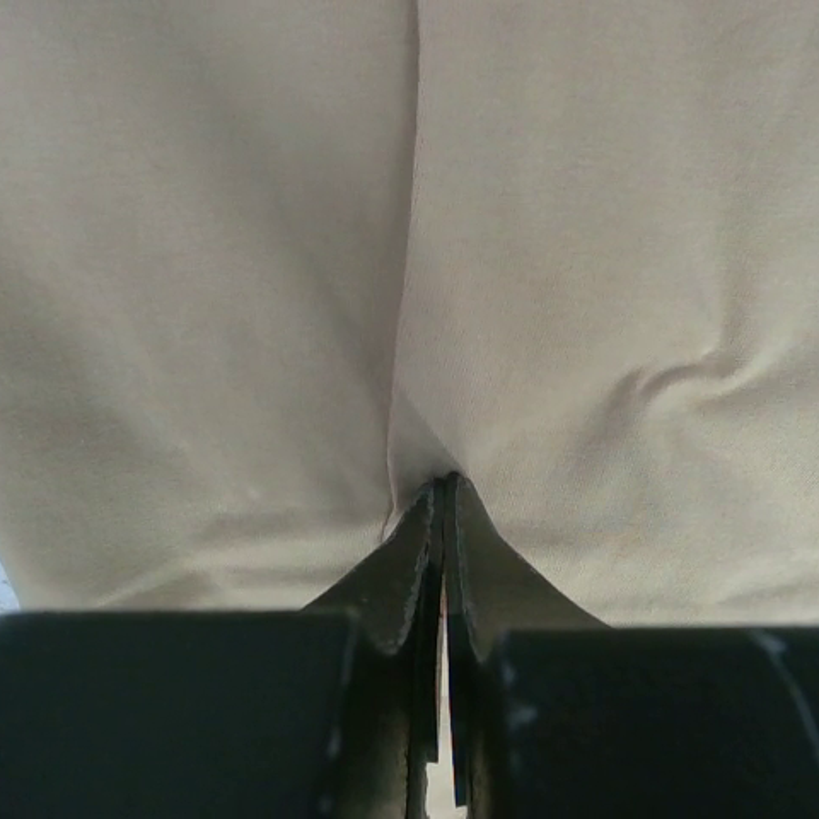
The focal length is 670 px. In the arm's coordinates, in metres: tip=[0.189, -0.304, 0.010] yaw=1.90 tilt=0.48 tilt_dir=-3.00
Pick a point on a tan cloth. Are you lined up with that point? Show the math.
Tan cloth: at (255, 265)
Going straight down, the gripper lands at: (444, 495)
Gap right in the picture ≈ -0.035 m
Gap up in the picture ≈ 0.052 m
Picture right, in the arm's axes = (cos(yaw), sin(yaw)) = (cos(1.90), sin(1.90)) = (-0.323, 0.946)
Picture up, in the arm's axes = (-sin(yaw), cos(yaw)) = (-0.946, -0.323)
Move = gap right × picture right + gap up × picture up = -0.035 × (-0.323, 0.946) + 0.052 × (-0.946, -0.323) = (-0.038, -0.050) m
Goal = tip + move = (0.189, -0.304) + (-0.038, -0.050) = (0.151, -0.354) m
Distance to move = √((-0.038)² + (-0.050)²) = 0.063 m
Lined up (within 0.02 m)? 0.063 ≥ 0.02, so no
